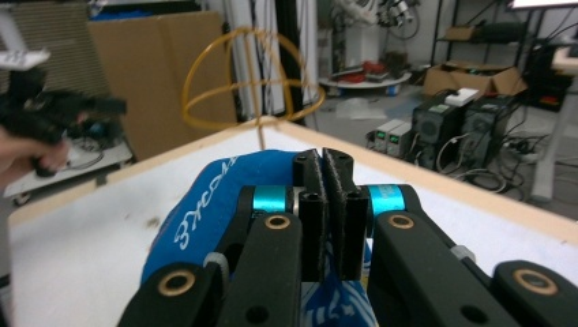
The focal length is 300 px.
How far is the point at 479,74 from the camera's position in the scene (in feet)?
7.655

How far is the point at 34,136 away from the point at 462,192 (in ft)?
1.914

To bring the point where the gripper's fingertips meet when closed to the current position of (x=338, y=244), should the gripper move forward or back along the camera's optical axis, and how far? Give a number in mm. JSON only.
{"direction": "back", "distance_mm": 24}

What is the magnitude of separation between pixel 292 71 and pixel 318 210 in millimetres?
1503

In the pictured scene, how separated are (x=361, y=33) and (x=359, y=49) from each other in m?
0.156

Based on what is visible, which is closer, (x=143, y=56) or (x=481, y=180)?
(x=481, y=180)

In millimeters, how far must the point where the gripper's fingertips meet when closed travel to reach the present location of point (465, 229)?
355

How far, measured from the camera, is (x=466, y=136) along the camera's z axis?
157.3 cm

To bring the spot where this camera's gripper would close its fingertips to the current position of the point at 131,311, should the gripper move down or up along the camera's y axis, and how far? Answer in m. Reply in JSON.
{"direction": "down", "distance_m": 0.017}

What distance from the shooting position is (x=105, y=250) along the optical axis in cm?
40.2

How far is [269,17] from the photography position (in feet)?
4.817

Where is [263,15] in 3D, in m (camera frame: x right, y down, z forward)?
(-0.126, -0.734, 1.471)

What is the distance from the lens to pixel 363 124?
7.652 feet

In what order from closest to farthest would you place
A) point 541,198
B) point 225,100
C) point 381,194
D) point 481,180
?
point 381,194 → point 541,198 → point 481,180 → point 225,100

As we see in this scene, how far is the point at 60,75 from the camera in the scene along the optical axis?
2284 millimetres

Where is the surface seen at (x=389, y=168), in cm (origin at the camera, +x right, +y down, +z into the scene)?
(18.1, 1.0, 53.6)

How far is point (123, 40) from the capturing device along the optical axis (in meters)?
1.609

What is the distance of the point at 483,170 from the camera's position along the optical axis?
1576mm

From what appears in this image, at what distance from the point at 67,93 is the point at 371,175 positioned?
0.477 metres

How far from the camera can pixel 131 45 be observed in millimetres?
1641

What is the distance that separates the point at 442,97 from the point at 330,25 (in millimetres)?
1858

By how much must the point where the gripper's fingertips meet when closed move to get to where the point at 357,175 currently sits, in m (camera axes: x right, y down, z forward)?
(0.111, 0.015, 0.403)

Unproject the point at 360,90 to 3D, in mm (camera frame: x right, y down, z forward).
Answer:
(747, -756, 3098)

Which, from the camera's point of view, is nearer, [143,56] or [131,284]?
[131,284]

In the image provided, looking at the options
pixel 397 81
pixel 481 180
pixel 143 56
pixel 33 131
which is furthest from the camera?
pixel 397 81

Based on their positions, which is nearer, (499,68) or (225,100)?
(225,100)

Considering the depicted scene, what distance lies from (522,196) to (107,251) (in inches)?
66.47
